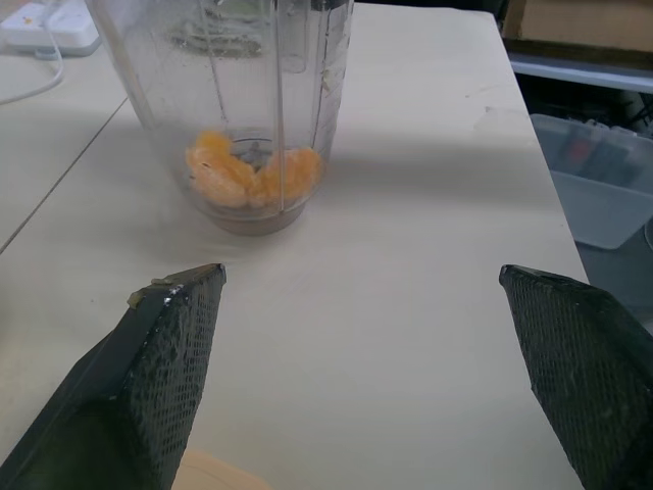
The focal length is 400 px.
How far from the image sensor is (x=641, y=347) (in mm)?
60

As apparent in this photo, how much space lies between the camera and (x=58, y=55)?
0.411 metres

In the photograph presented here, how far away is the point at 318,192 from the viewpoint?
0.295m

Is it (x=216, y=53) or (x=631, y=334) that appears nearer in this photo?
(x=631, y=334)

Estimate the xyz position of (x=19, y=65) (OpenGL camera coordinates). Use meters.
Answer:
(-0.312, 0.184, -0.410)

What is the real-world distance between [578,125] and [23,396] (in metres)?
1.244

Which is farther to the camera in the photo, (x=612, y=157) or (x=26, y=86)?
(x=612, y=157)

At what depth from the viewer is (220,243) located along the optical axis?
0.857 ft

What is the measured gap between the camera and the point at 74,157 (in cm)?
31.7

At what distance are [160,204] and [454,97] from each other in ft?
0.972

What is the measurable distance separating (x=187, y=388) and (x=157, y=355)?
0.59 inches

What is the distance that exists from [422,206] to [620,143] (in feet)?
3.524

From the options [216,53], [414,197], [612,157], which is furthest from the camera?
[612,157]

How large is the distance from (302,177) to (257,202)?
3.2cm

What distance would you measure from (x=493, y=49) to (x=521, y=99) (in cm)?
12.2

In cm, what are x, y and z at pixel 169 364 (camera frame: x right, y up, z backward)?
(-2.5, -2.0, -6.6)

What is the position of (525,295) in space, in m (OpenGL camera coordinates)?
(0.046, -0.012, -0.090)

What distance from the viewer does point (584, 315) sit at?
7.0cm

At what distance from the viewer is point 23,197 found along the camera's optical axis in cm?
28.9

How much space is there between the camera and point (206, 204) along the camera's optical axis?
228 millimetres

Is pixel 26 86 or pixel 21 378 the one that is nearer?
pixel 21 378

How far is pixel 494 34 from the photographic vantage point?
0.520m

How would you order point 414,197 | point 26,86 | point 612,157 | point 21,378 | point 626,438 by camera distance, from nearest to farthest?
point 626,438 < point 21,378 < point 414,197 < point 26,86 < point 612,157
